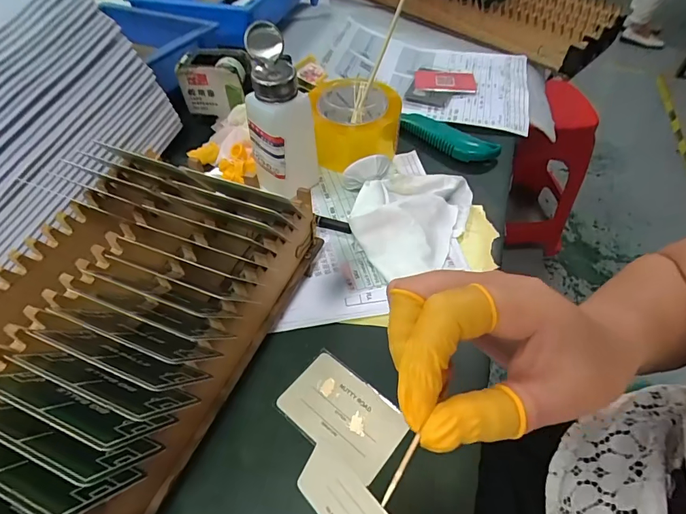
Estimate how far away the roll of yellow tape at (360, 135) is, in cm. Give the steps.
Opposite edges: (341, 78), (341, 173)
Actual size ≈ 10.9 cm
Apparent size = 173 − 78 = 95 px
Focal length ≈ 400 px
Depth = focal length × actual size / apparent size = 400 × 10.9 / 95 = 45.9 cm
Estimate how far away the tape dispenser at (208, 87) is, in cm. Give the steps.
Opposite edges: (178, 82), (250, 82)
Actual size ≈ 9.0 cm
Apparent size = 250 − 178 = 72 px
Depth = focal length × actual size / apparent size = 400 × 9.0 / 72 = 50.0 cm
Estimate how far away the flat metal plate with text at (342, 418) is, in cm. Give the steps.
Opposite edges: (297, 377), (390, 455)
Actual size ≈ 8.7 cm
Apparent size = √((390 − 297)² + (455 − 377)²) = 121 px
Depth = focal length × actual size / apparent size = 400 × 8.7 / 121 = 28.8 cm
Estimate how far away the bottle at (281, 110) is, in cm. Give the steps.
Opposite edges: (263, 21), (292, 197)
Actual size ≈ 17.5 cm
Apparent size = √((292 − 263)² + (197 − 21)²) = 178 px
Depth = focal length × actual size / apparent size = 400 × 17.5 / 178 = 39.3 cm
